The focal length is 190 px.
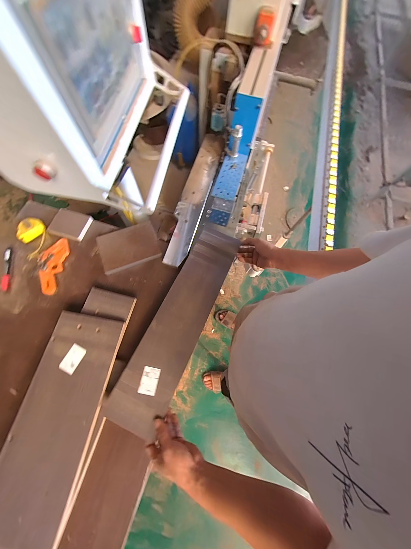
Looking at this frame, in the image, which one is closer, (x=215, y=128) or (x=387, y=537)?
(x=387, y=537)

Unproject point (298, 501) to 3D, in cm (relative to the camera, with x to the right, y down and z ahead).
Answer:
(16.1, 39.3, 32.6)

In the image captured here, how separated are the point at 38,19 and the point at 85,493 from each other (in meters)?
0.826

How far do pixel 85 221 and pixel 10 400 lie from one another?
0.551 meters

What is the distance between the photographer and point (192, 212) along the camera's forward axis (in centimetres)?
68.0

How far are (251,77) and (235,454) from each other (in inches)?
75.75

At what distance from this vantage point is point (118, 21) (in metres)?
0.353

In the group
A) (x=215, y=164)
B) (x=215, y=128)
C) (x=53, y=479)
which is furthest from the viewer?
(x=215, y=164)

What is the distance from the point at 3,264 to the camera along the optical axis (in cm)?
61.0

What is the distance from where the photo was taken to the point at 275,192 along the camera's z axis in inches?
73.13

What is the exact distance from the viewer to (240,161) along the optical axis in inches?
27.53

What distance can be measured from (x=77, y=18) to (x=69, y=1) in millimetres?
17

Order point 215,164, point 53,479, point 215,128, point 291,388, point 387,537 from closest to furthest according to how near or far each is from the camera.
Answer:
point 387,537
point 291,388
point 53,479
point 215,128
point 215,164

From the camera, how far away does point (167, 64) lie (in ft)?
3.289

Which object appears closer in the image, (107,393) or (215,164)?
(107,393)

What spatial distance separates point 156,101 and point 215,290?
0.948m

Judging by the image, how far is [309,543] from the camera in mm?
280

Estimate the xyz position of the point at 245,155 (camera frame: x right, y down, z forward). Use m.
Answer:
(0.148, -0.446, 0.705)

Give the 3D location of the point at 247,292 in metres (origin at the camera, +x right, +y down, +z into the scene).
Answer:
(0.335, 0.147, 1.510)

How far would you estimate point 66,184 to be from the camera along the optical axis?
1.169ft

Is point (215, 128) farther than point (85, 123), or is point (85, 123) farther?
point (215, 128)

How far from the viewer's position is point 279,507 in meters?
0.320

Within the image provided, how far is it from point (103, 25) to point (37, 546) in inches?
38.40
